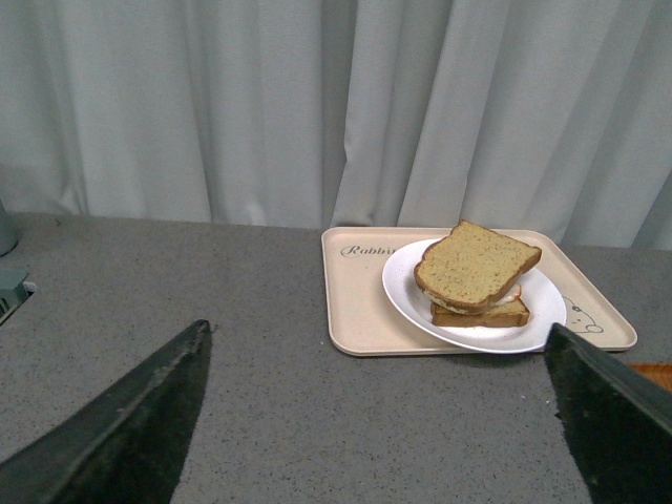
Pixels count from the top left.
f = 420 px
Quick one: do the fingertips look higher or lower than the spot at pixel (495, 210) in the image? lower
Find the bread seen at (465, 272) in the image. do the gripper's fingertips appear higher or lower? lower
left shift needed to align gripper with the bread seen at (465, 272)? no
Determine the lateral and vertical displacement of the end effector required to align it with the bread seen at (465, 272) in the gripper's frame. right: 14.8 cm, then down: 19.8 cm
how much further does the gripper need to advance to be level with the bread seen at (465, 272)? around 35.0 cm
